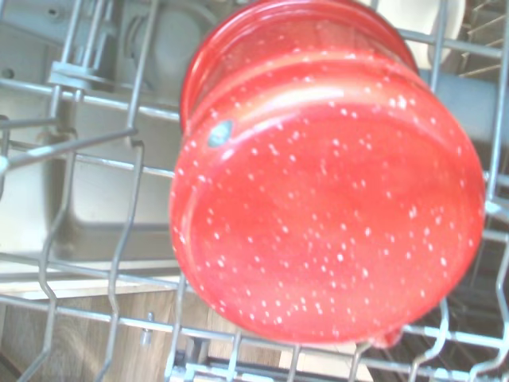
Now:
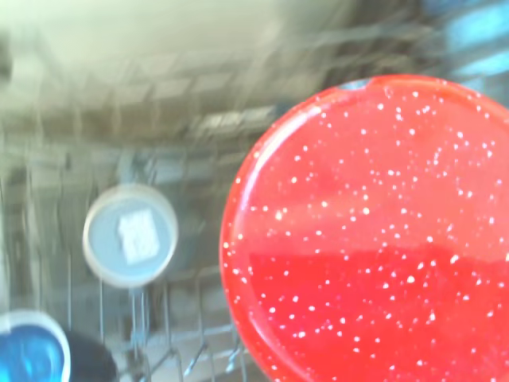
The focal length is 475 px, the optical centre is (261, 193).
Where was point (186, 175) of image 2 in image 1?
out of view
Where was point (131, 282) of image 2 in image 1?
out of view
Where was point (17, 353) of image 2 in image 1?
out of view
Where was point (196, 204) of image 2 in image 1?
out of view
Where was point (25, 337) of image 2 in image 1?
out of view
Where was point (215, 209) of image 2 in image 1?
out of view
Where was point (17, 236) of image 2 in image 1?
out of view
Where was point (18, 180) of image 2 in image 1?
out of view
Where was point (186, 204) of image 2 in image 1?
out of view
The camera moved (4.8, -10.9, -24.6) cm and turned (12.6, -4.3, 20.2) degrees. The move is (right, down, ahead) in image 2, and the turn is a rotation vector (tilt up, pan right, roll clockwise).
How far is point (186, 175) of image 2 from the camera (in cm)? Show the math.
In image 1: out of view, so can't triangulate
Depth by eye ≈ 48.7 cm
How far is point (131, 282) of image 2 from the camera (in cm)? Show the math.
In image 1: out of view, so can't triangulate
Depth by eye ≈ 38.8 cm
